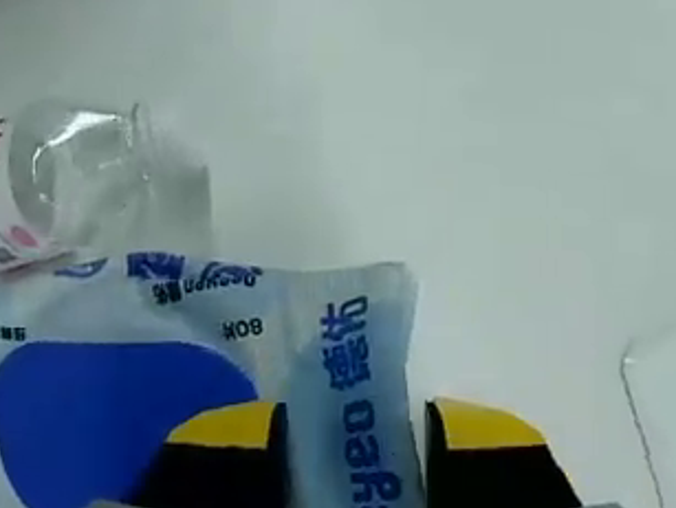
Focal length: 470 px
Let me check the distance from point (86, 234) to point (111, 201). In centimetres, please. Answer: 1.7 centimetres.
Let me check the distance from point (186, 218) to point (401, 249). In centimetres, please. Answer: 8.4 centimetres.
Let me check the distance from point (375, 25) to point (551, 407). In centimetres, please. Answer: 19.3 centimetres.
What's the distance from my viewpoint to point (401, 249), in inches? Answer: 6.4 inches.
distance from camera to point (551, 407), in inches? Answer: 5.3 inches.
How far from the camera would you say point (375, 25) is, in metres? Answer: 0.216 metres.
